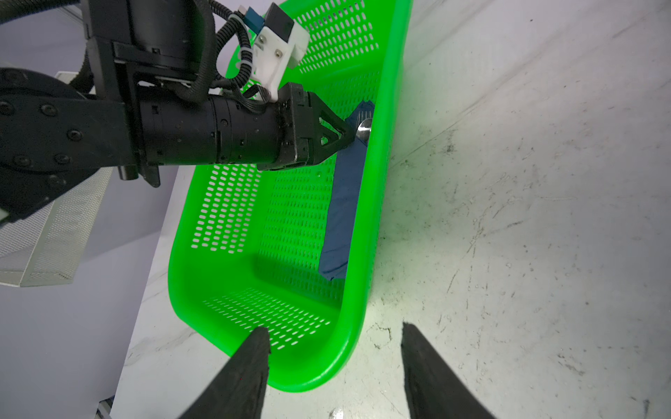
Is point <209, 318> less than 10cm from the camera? Nope.
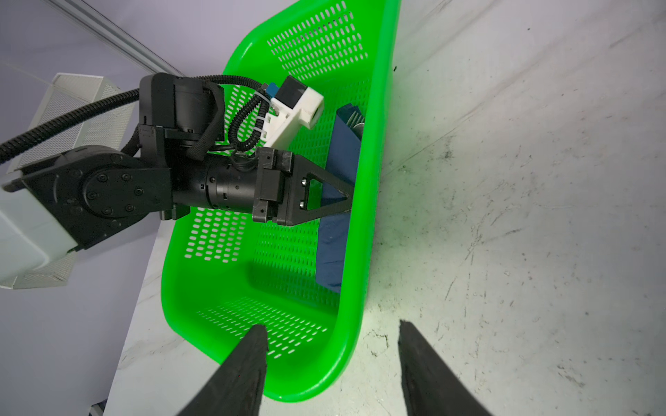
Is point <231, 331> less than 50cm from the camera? Yep.
